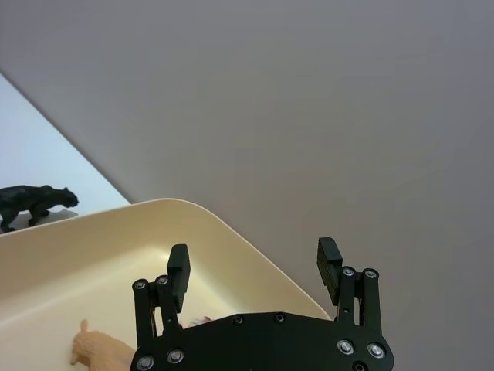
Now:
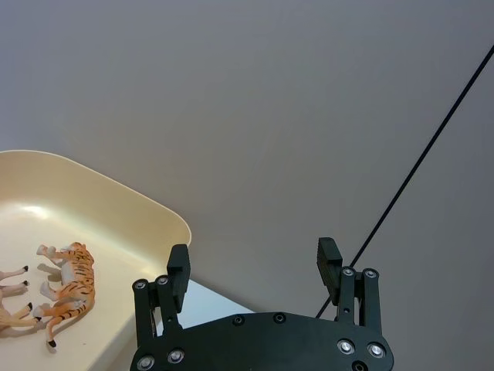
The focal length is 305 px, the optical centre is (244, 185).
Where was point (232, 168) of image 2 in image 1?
[425, 285]
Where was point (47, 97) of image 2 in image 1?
[205, 146]
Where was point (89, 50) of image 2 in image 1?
[264, 106]
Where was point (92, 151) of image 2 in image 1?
[238, 212]
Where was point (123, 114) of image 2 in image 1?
[286, 182]
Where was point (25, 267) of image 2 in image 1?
hidden
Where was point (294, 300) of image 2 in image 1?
out of view
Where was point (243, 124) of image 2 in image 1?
[461, 235]
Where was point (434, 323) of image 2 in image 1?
out of view
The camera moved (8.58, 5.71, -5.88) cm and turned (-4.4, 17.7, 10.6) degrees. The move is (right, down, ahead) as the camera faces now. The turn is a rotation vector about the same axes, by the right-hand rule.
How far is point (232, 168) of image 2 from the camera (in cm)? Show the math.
In image 1: (425, 285)
Lens distortion: small
Without the rotation = (425, 285) rotated by (4.4, -17.7, -10.6) degrees = (323, 227)
Disparity in x = 323 - 232 = 91 px
Pixels from centre = 323 - 244 = 79 px
Depth = (focal length · move right - pixels from centre · move ahead) / disparity = (305 · 8.58 - 79 · (-5.88)) / 91 = (2616.9 - (-464.52)) / 91 = 3081.42 / 91 = 33.9 cm
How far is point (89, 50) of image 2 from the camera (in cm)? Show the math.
In image 1: (264, 106)
Lens distortion: small
Without the rotation = (264, 106) rotated by (4.4, -17.7, -10.6) degrees = (150, 84)
Disparity in x = 150 - 89 = 61 px
Pixels from centre = 150 - 244 = -94 px
Depth = (focal length · move right - pixels from centre · move ahead) / disparity = (305 · 8.58 - (-94) · (-5.88)) / 61 = (2616.9 - 552.72) / 61 = 2064.18 / 61 = 33.8 cm
